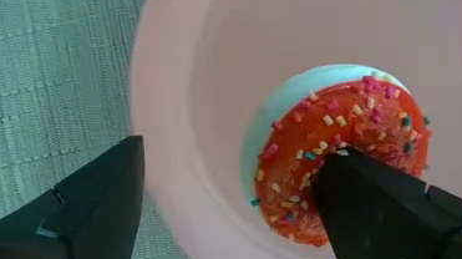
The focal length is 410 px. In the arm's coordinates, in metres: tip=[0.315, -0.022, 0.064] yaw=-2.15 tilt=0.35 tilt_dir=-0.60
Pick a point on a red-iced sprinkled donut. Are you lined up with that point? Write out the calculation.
Red-iced sprinkled donut: at (313, 131)
Spot straight below the gripper: (235, 157)
Gap right in the image: about 0.016 m
Gap up in the image: about 0.009 m
Image right, in the arm's axes = (cos(yaw), sin(yaw)) = (cos(-2.15), sin(-2.15)) = (-0.547, -0.837)
Image up, in the arm's axes = (-sin(yaw), cos(yaw)) = (0.837, -0.547)
Move = gap right * image right + gap up * image up = 0.016 * (-0.547, -0.837) + 0.009 * (0.837, -0.547) = (-0.001, -0.018) m
Goal = tip + move = (0.315, -0.022) + (-0.001, -0.018) = (0.314, -0.040) m
Distance to move = sqrt((-0.001)^2 + (-0.018)^2) = 0.018 m
Lined up (within 0.02 m)? 0.018 < 0.02, so yes
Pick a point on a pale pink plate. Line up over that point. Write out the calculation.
Pale pink plate: at (212, 29)
Spot straight below the gripper: (235, 157)
Gap right in the image: about -0.004 m
Gap up in the image: about 0.041 m
Image right, in the arm's axes = (cos(yaw), sin(yaw)) = (cos(-2.15), sin(-2.15)) = (-0.547, -0.837)
Image up, in the arm's axes = (-sin(yaw), cos(yaw)) = (0.837, -0.547)
Move = gap right * image right + gap up * image up = -0.004 * (-0.547, -0.837) + 0.041 * (0.837, -0.547) = (0.037, -0.019) m
Goal = tip + move = (0.315, -0.022) + (0.037, -0.019) = (0.352, -0.041) m
Distance to move = sqrt(0.037^2 + (-0.019)^2) = 0.042 m
Already lined up (within 0.02 m)? 0.042 >= 0.02, so no
